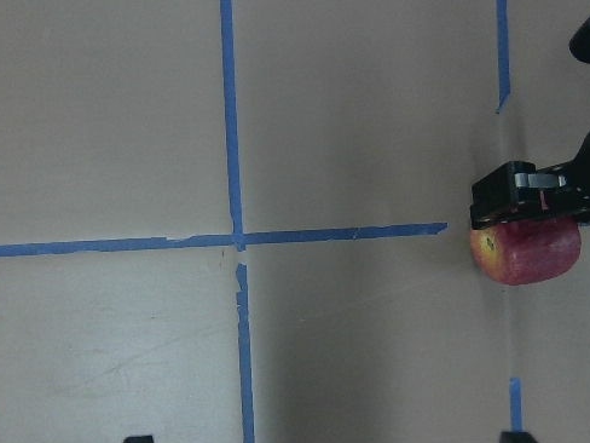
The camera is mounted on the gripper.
I'm wondering how far point (518, 9) is from point (219, 369). I need it in inches.
Somewhere around 16.3 in.
How far away from the viewer does point (239, 190) sit? I need it in inches.
19.3 in or so.
Let me know the depth of point (518, 9). I need it in inches.
Roughly 20.1 in from the viewpoint.
What is the distance between the camera and point (143, 303)? I need it in inches.
Looks like 19.0 in.
Along the viewing direction, how far away is point (136, 212)? I need it in inches.
19.1 in, roughly.
